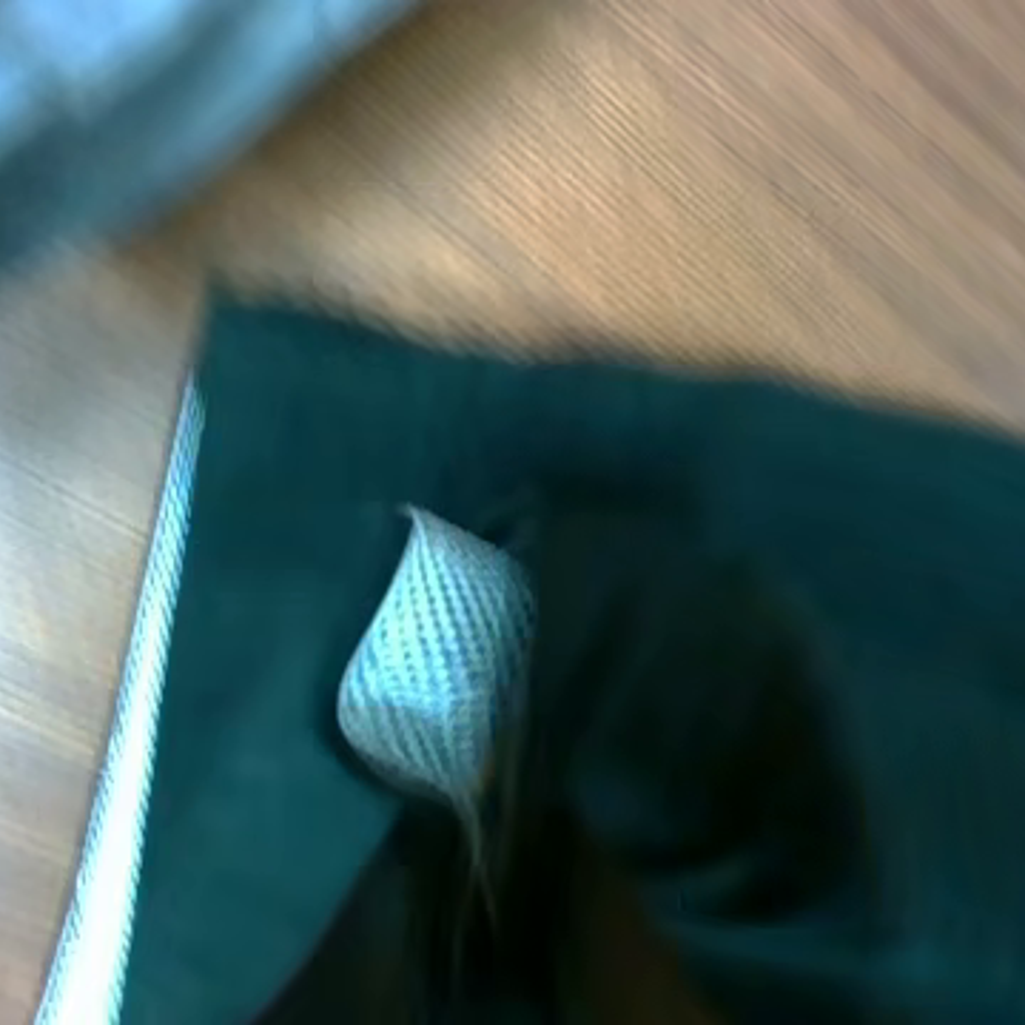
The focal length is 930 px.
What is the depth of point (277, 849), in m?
0.19
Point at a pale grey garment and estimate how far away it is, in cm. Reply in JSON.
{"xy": [434, 667], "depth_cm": 18.6}
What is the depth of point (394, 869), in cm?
7.5
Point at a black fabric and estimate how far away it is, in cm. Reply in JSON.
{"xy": [966, 710], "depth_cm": 22.8}
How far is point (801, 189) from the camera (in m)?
0.20
